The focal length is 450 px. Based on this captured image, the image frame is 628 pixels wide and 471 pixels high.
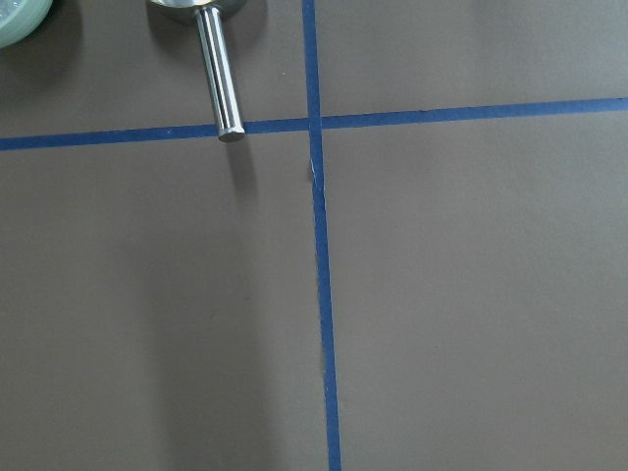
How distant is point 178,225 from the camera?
1.206 ft

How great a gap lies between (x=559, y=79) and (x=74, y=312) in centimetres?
43.5

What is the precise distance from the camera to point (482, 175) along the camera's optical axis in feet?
1.20

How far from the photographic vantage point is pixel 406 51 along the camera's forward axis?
1.195ft

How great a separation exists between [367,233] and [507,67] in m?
0.17

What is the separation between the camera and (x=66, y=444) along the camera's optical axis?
0.37 m

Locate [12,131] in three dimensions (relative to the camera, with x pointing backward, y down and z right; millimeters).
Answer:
(-368, -83, -247)

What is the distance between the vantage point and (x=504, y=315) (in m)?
0.36

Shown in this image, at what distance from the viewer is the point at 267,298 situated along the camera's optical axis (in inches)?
14.46

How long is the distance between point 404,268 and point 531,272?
10.2 cm

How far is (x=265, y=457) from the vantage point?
14.50 inches

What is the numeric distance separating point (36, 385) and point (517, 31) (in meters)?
0.48

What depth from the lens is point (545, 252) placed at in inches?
14.35

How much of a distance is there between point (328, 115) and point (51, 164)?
0.23m

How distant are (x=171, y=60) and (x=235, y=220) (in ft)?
0.46

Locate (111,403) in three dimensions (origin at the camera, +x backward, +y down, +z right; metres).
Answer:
(-0.369, 0.138, -0.166)

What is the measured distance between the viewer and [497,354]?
366mm

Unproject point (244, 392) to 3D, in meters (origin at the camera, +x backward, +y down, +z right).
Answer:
(-0.368, 0.128, -0.057)
